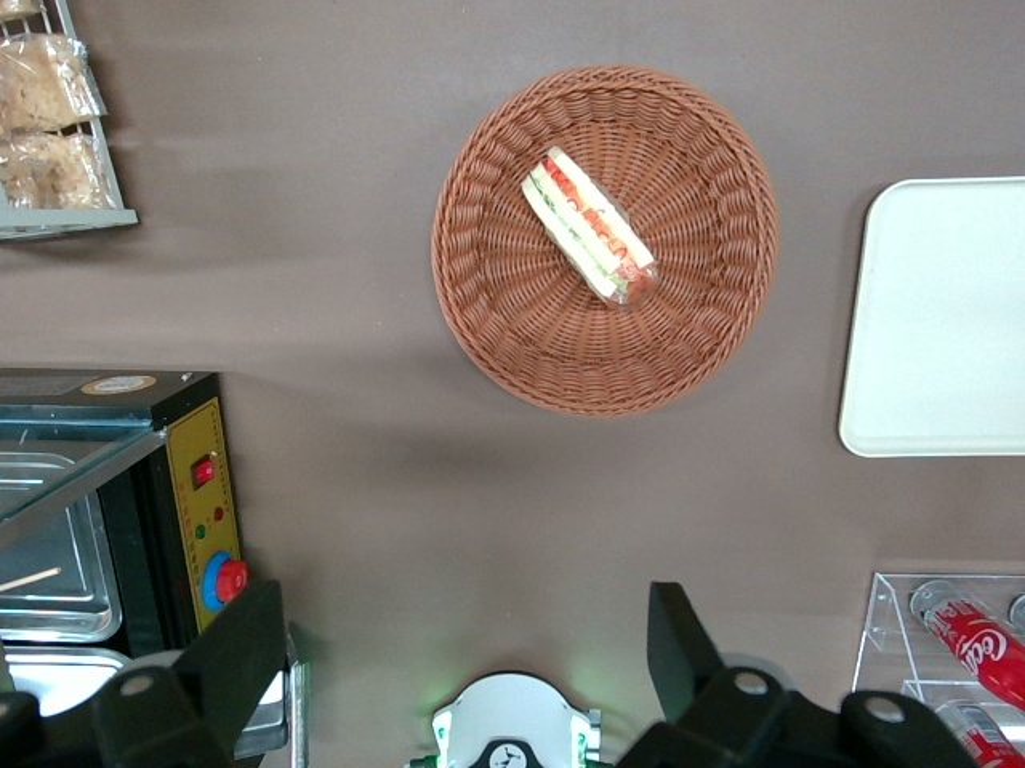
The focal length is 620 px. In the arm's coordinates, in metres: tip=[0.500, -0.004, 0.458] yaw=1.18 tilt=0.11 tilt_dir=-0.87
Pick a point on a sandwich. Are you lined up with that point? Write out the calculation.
Sandwich: at (590, 228)
Going straight down, the gripper lands at: (525, 323)
Offset right in the image ≈ 0.054 m
Offset up in the image ≈ 0.089 m
Image right, in the arm's axes = (cos(yaw), sin(yaw)) = (cos(1.18), sin(1.18)) = (0.381, 0.925)
Image up, in the arm's axes = (-sin(yaw), cos(yaw)) = (-0.925, 0.381)
Move = offset right × image right + offset up × image up = 0.054 × (0.381, 0.925) + 0.089 × (-0.925, 0.381) = (-0.062, 0.084) m
Goal = tip + move = (0.500, -0.004) + (-0.062, 0.084) = (0.438, 0.080) m
Length of the move = √((-0.062)² + 0.084²) = 0.104 m
Lined up (within 0.02 m)? 0.104 ≥ 0.02, so no
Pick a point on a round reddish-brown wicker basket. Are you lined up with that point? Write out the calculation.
Round reddish-brown wicker basket: at (497, 314)
Going straight down, the gripper lands at: (525, 323)
Offset right in the image ≈ -0.027 m
Offset up in the image ≈ 0.010 m
Image right, in the arm's axes = (cos(yaw), sin(yaw)) = (cos(1.18), sin(1.18)) = (0.381, 0.925)
Image up, in the arm's axes = (-sin(yaw), cos(yaw)) = (-0.925, 0.381)
Move = offset right × image right + offset up × image up = -0.027 × (0.381, 0.925) + 0.010 × (-0.925, 0.381) = (-0.020, -0.021) m
Goal = tip + move = (0.500, -0.004) + (-0.020, -0.021) = (0.480, -0.025) m
Length of the move = √((-0.020)² + (-0.021)²) = 0.029 m
Lined up (within 0.02 m)? 0.029 ≥ 0.02, so no
